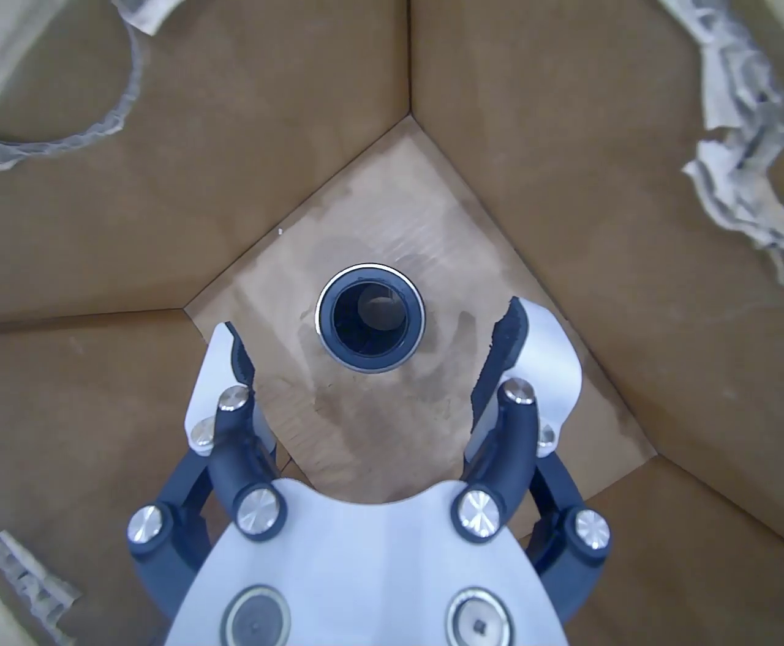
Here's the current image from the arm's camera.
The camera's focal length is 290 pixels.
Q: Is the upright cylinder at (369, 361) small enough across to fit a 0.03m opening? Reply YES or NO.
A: NO
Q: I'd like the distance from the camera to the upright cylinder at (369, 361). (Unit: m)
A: around 0.136m
